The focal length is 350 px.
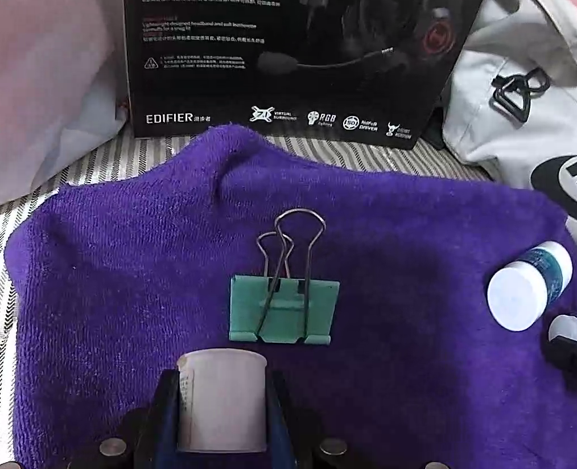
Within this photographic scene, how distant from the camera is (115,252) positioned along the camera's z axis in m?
0.124

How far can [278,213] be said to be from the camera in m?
0.154

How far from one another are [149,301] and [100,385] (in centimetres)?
3.9

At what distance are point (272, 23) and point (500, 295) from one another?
7.49 inches

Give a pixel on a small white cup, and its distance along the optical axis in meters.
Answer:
[224, 398], 0.091 meters

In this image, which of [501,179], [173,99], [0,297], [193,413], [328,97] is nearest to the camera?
[193,413]

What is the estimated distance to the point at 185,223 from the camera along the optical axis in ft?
0.437

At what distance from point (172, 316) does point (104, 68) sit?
143mm

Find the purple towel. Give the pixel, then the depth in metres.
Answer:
(124, 261), 0.126 metres

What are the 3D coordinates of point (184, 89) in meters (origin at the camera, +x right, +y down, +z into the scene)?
(-0.056, -0.087, 0.186)

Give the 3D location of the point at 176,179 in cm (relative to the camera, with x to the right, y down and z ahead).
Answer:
(-4.3, -2.3, 13.3)

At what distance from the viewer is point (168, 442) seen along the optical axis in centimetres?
7.3

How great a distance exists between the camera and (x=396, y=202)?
0.176 metres

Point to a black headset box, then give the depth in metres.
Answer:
(295, 11), 0.163 metres

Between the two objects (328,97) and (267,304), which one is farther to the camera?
(328,97)

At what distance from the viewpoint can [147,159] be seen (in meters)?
0.195

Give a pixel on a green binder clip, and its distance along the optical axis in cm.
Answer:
(284,309), 13.0 cm

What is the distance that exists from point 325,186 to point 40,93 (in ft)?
0.455

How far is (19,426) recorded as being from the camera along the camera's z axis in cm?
6.7

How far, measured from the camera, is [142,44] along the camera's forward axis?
15.5cm

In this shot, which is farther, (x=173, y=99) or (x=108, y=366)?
(x=173, y=99)
